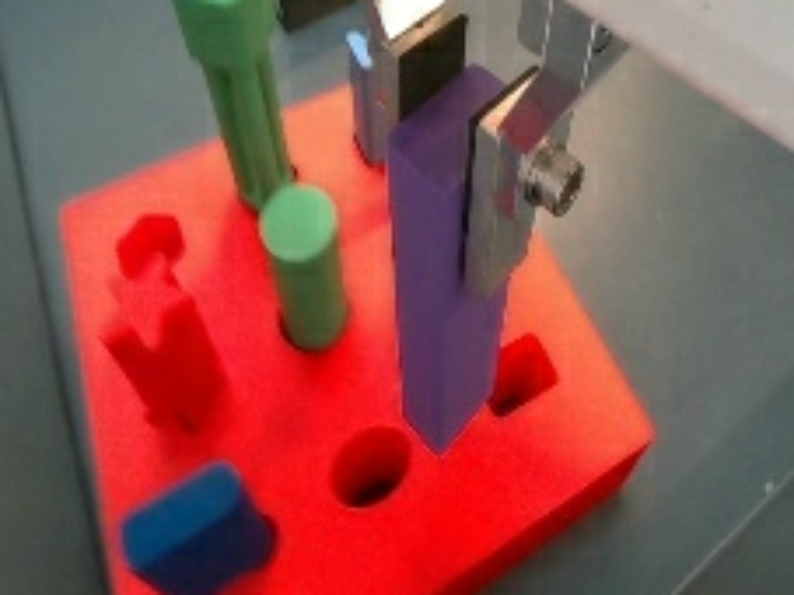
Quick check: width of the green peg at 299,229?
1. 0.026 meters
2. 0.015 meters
1. 0.026 meters

